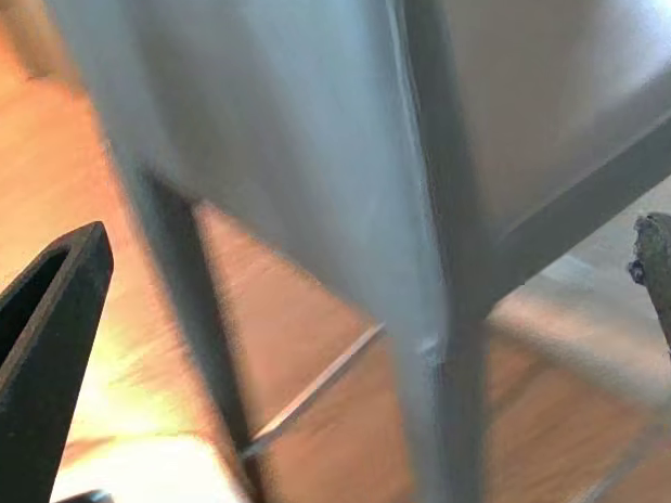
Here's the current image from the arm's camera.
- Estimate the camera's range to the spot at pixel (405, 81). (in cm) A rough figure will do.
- I'd say 25 cm.
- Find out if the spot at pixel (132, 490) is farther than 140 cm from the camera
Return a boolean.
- False
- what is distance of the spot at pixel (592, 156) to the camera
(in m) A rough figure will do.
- Somewhere near 0.36 m.
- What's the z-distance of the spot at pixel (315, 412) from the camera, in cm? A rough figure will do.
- Close to 99 cm.
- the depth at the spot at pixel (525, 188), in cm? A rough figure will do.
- I'd estimate 35 cm.
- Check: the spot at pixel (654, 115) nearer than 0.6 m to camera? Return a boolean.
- True
